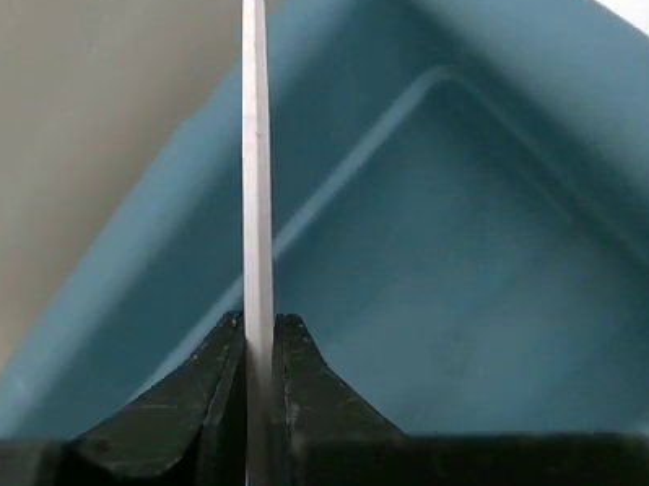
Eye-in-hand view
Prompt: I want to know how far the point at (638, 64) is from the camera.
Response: approx. 109 mm

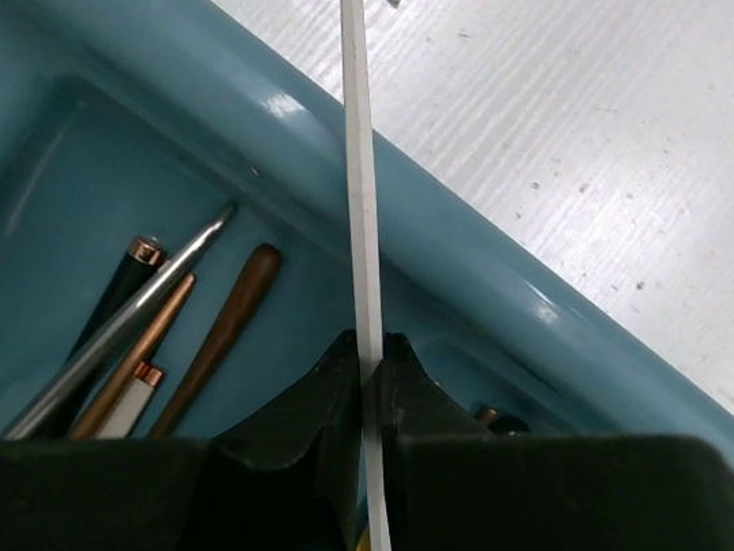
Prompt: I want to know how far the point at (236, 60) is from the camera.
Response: approx. 104 mm

